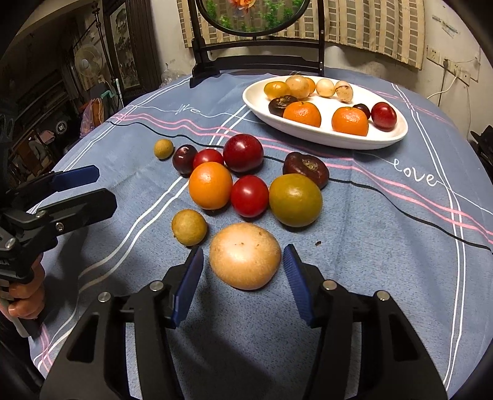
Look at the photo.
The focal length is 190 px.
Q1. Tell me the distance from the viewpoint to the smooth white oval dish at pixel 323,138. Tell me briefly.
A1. Roughly 170mm.

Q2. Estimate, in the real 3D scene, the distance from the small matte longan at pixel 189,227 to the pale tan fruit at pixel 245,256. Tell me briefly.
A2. Somewhere around 49mm.

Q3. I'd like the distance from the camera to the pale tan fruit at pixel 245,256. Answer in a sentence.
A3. That's 103mm.

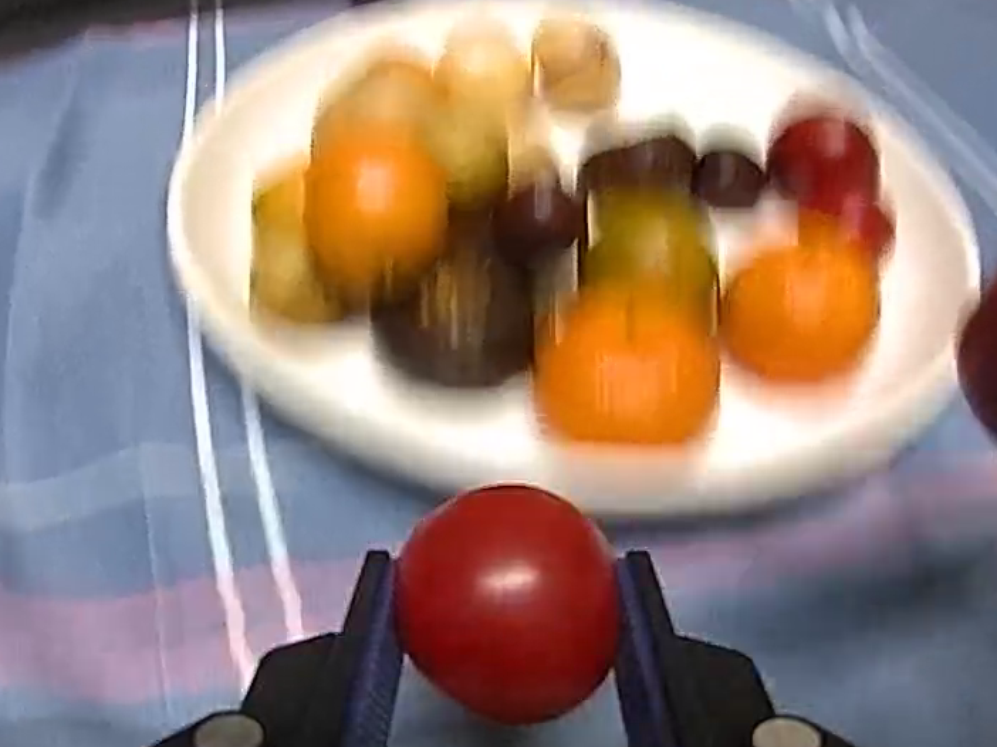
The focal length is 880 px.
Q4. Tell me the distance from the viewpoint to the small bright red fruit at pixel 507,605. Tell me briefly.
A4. Roughly 104mm.

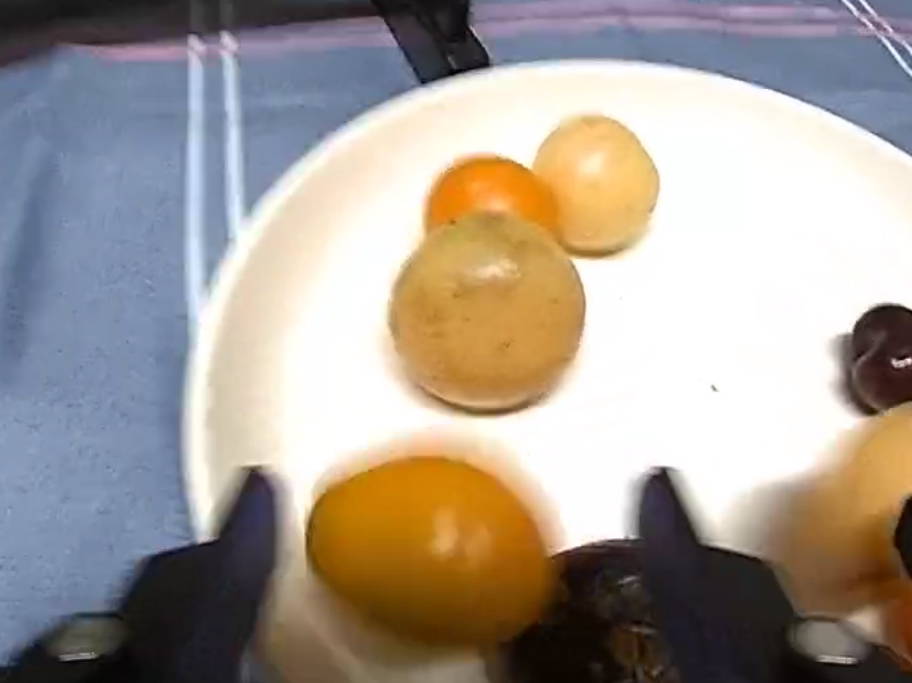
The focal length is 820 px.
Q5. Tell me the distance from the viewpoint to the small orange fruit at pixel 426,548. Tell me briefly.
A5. Roughly 128mm.

